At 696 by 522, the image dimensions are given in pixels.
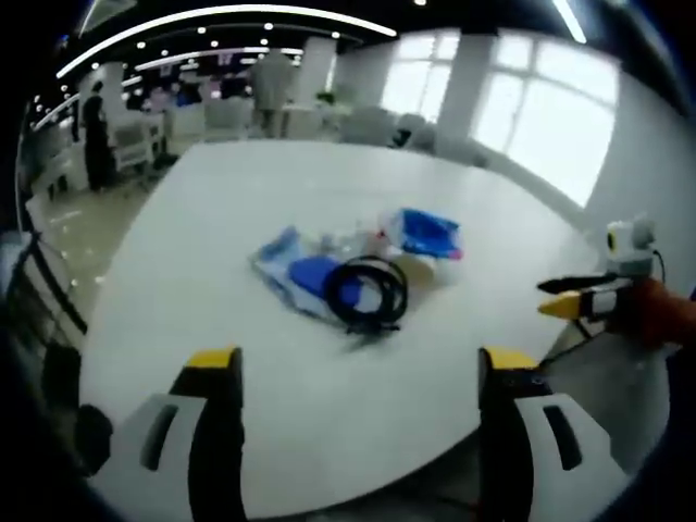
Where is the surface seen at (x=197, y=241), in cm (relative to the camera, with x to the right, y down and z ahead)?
(-27.4, -2.3, 32.8)

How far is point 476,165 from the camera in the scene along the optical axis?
243.1cm

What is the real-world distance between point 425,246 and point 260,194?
1.267 feet

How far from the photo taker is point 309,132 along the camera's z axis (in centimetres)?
271.0

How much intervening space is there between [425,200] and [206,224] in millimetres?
593

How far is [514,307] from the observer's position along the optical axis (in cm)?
36.4

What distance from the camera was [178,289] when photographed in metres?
0.248

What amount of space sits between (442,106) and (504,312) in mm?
3332

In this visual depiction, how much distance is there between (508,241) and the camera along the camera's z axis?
0.589 m

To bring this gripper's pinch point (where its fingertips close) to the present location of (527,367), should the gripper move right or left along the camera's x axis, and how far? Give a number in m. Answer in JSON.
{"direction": "right", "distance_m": 0.079}

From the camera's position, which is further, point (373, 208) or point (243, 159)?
point (243, 159)

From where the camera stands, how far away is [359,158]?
898 millimetres

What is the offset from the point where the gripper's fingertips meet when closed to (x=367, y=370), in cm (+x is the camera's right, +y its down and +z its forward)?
(1.3, 7.7, 10.9)

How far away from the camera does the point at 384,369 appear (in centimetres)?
23.8

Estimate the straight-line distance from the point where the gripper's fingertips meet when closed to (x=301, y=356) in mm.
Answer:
135

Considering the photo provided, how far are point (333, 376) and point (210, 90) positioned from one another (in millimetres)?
3283

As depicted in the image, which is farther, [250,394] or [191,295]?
[191,295]

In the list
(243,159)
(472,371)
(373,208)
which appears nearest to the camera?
(472,371)

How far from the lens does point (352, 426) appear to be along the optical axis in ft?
0.587

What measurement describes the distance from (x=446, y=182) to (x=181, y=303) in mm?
1009

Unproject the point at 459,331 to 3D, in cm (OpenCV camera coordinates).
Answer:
(14.8, 11.0, 30.0)

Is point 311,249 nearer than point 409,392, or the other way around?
point 409,392

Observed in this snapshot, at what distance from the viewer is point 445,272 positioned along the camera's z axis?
1.328ft

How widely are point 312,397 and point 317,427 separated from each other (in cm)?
3.3

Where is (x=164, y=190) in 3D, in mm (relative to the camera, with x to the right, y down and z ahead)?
(-505, -169, 433)

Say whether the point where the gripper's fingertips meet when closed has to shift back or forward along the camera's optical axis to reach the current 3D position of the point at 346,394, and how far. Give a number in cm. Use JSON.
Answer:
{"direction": "forward", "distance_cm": 8.2}

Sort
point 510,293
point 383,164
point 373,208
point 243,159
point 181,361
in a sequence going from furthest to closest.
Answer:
point 383,164, point 243,159, point 373,208, point 510,293, point 181,361
